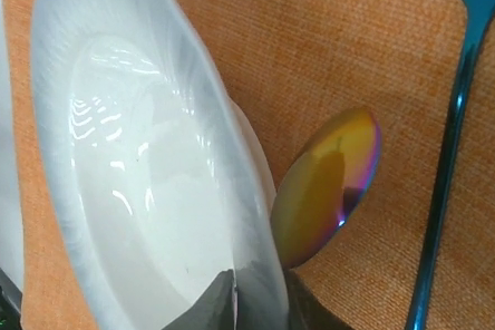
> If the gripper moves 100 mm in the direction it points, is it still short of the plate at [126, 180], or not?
No
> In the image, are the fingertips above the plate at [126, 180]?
No
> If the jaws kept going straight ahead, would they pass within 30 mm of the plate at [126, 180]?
No
